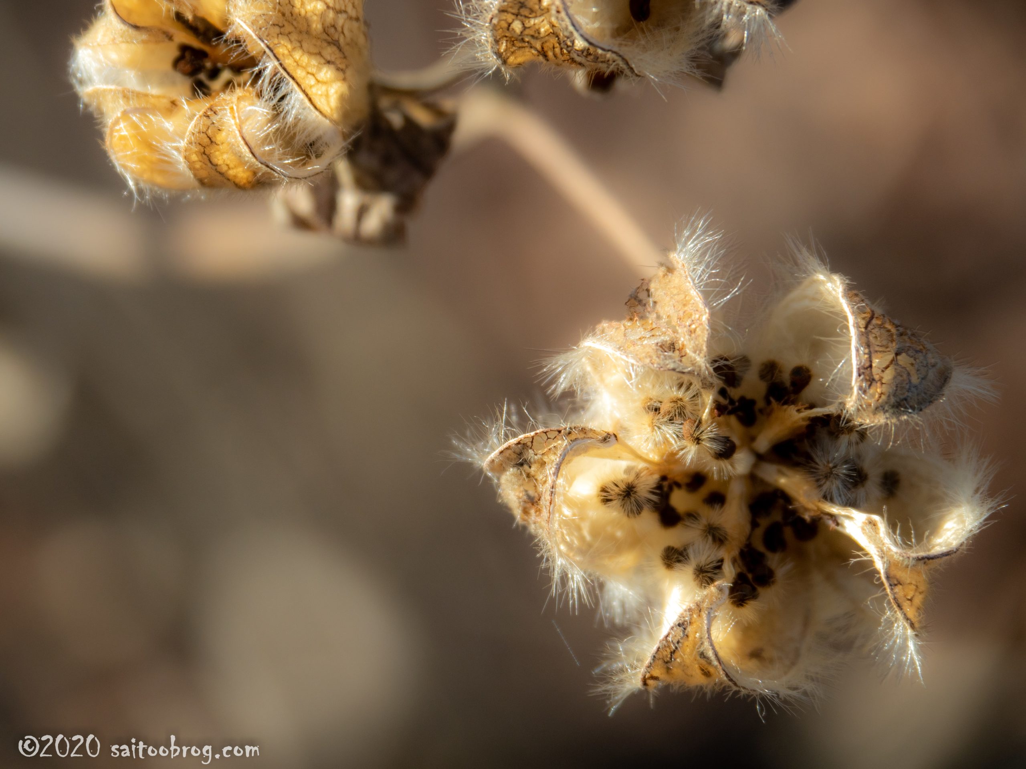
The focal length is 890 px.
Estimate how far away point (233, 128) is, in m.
0.06
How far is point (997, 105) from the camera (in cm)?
8.6
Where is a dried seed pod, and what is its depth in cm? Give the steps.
Location: (746, 481)
Endpoints: (508, 440), (980, 522)
Size in pixels = √((980 − 508)² + (522 − 440)²) = 479 px
Real size ≈ 3.5 cm
Distance from the camera = focal length × real size / size in pixels = 890 × 3.5 / 479 = 6.5 cm
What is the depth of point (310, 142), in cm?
6.6
